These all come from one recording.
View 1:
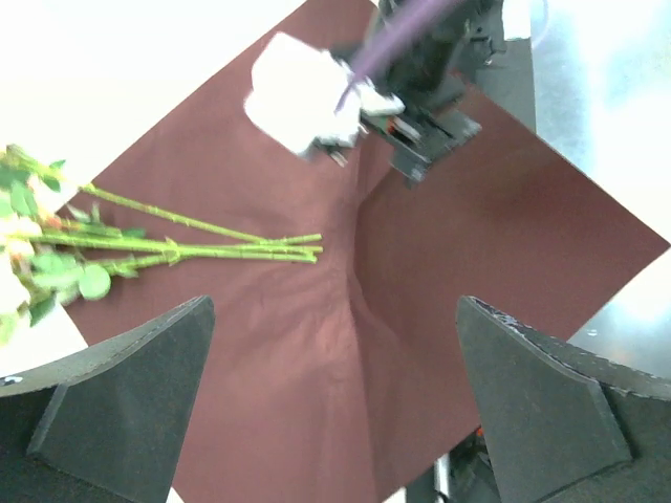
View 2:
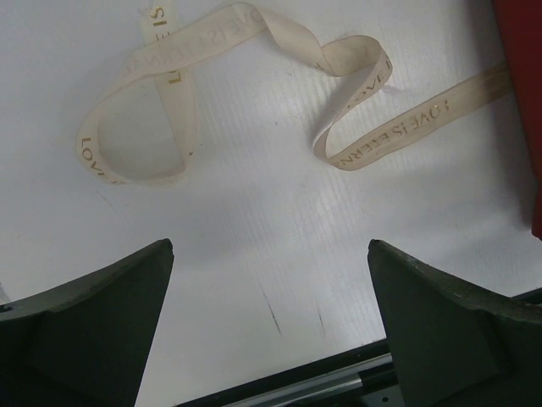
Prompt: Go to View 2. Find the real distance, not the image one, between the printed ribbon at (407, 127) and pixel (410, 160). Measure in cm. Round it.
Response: I get 3 cm.

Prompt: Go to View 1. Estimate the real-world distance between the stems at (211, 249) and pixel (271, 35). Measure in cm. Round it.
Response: About 29 cm, straight-line.

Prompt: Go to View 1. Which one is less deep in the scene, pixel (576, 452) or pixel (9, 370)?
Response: Pixel (576, 452), it seems.

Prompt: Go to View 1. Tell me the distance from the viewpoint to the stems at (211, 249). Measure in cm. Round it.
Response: Estimated at 51 cm.

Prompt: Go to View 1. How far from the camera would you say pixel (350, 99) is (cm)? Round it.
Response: About 20 cm.

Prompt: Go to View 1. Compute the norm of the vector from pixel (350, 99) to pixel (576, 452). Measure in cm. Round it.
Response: Just about 17 cm.

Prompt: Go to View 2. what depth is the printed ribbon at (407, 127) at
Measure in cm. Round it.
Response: 26 cm from the camera.

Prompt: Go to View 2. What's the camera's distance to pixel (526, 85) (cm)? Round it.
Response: I'd estimate 23 cm.

